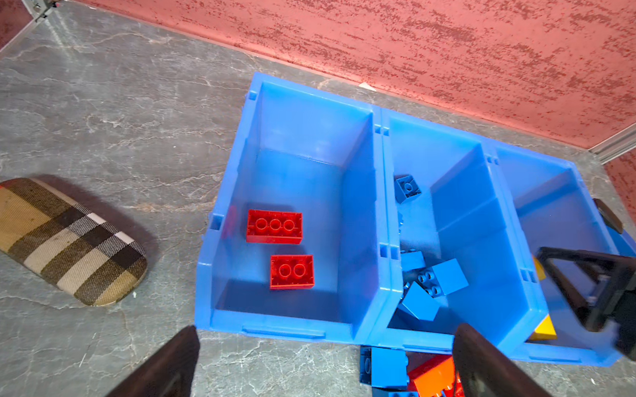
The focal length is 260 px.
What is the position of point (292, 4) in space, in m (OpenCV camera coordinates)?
(-0.042, -0.299, 0.416)

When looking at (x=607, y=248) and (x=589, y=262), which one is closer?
(x=589, y=262)

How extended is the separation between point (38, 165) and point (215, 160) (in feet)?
0.606

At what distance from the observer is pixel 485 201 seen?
0.311 meters

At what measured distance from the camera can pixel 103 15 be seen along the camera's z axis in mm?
418

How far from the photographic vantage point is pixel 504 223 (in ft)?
0.922

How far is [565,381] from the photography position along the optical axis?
0.335 meters

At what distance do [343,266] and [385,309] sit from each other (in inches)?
3.67

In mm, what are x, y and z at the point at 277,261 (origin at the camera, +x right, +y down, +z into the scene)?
(-45, 66, 293)

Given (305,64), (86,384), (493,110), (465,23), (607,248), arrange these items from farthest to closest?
1. (493,110)
2. (305,64)
3. (465,23)
4. (607,248)
5. (86,384)

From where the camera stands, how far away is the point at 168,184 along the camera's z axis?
0.323 meters

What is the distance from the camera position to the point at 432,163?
0.373 m

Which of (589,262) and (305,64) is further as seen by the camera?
(305,64)

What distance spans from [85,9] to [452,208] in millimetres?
642

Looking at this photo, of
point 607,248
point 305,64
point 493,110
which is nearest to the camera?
point 607,248

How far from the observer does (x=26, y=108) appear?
323 millimetres

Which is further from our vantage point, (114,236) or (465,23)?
(465,23)

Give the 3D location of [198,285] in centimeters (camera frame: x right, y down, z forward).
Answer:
(-8.9, 6.1, 19.6)

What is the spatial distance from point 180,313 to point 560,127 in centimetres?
82.2

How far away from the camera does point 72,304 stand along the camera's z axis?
9.91 inches

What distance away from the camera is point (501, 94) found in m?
0.522

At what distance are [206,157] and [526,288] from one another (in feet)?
1.291

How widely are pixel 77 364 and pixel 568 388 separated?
556 mm
